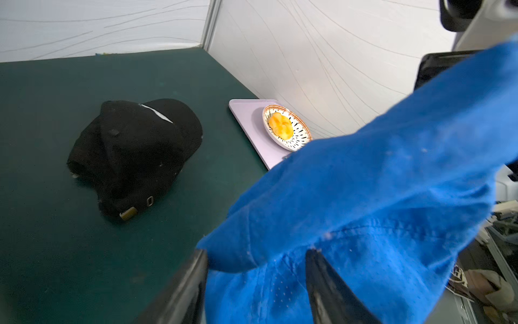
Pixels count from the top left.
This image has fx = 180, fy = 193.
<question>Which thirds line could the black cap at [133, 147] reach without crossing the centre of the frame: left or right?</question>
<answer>Left</answer>
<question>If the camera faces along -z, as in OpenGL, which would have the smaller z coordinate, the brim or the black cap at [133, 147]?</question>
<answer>The brim</answer>
